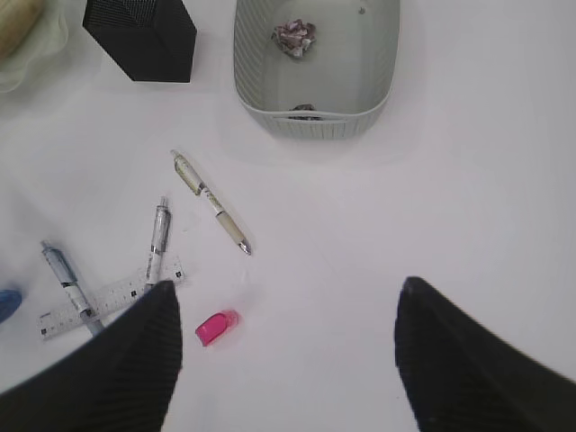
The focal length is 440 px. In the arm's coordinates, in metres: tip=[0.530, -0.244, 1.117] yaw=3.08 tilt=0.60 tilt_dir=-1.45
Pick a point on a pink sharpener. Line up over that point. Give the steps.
Pink sharpener: at (225, 319)
Spot straight below the gripper: (319, 275)
Error right in the image: about -0.089 m
Error up in the image: about -0.040 m
Image right, in the arm's axes = (cos(yaw), sin(yaw)) = (cos(3.08), sin(3.08)) = (-0.998, 0.062)
Image up, in the arm's axes = (-sin(yaw), cos(yaw)) = (-0.062, -0.998)
Move = error right * image right + error up * image up = -0.089 * (-0.998, 0.062) + (-0.040) * (-0.062, -0.998) = (0.091, 0.034) m
New position = tip + move = (0.530, -0.244) + (0.091, 0.034) = (0.621, -0.210) m
Length of the move = sqrt(0.091^2 + 0.034^2) = 0.097 m
Already lined up (within 0.02 m)? 0.097 >= 0.02, so no
